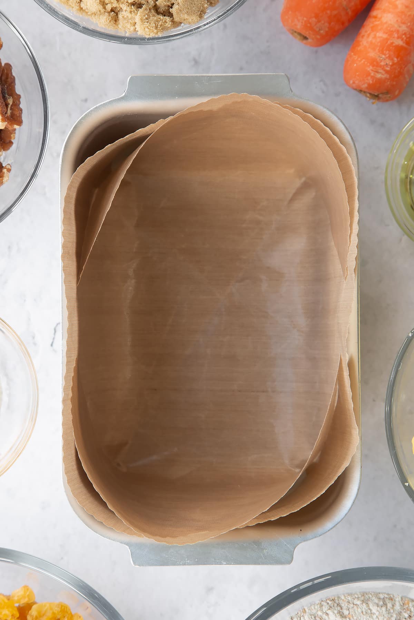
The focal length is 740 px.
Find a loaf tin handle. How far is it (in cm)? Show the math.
Pixel: (205, 86)
Endpoints: (126, 89), (290, 84)
Span in pixels = sqrt((290 - 126)^2 + (89 - 84)^2) = 164 px
Physical span: about 8.3 cm
Depth = focal length * physical span / span in pixels = 740 * 8.3 / 164 = 37.5 cm
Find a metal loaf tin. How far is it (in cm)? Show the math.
Pixel: (97, 137)
Endpoints: (172, 77), (261, 561)
Span in pixels = sqrt((261 - 172)^2 + (561 - 77)^2) = 492 px
Physical span: about 25.3 cm
Depth = focal length * physical span / span in pixels = 740 * 25.3 / 492 = 38.1 cm
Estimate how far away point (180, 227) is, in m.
0.418
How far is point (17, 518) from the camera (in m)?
0.446
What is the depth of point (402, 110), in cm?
43.8
